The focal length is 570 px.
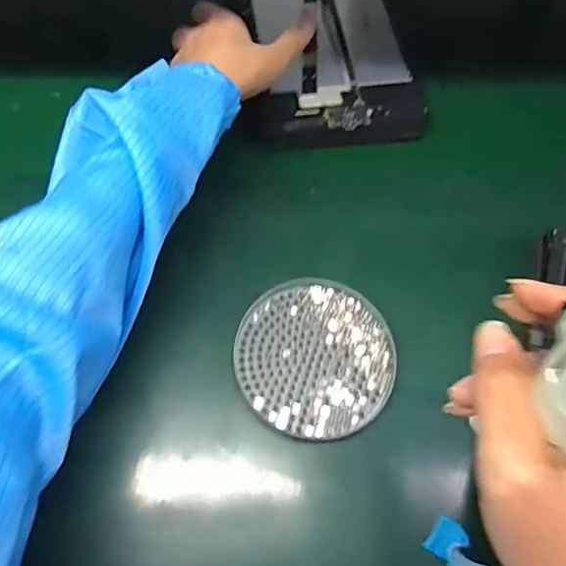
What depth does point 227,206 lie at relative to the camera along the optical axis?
1.650 ft

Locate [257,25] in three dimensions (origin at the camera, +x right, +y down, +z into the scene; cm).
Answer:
(-2.5, -24.8, 53.8)

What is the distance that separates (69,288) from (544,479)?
221mm

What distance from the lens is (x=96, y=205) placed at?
0.30 metres

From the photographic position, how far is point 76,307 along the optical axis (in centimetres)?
28.3

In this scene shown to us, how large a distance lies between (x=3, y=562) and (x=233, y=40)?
1.141ft

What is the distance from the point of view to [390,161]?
512 millimetres

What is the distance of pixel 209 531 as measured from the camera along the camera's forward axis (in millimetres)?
475

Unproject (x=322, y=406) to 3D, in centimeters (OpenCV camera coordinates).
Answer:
(2.7, 8.7, 40.4)

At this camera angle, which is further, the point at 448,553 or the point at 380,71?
the point at 380,71

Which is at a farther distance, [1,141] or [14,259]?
[1,141]

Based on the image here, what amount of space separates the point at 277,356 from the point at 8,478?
0.22 meters

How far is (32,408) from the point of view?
0.858ft

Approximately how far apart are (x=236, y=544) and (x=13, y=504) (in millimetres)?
294

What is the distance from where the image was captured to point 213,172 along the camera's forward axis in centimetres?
49.4

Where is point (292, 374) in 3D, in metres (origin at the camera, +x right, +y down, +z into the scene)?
(0.006, 0.066, 0.413)

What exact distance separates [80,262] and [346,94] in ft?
1.05

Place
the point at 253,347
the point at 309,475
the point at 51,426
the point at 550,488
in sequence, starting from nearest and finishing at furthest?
the point at 550,488, the point at 51,426, the point at 253,347, the point at 309,475

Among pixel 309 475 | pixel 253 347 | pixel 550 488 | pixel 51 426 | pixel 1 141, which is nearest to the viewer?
pixel 550 488

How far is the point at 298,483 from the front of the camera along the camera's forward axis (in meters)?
0.49

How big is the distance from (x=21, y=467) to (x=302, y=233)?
0.34 m

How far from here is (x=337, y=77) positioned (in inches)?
20.41

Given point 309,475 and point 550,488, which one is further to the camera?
point 309,475
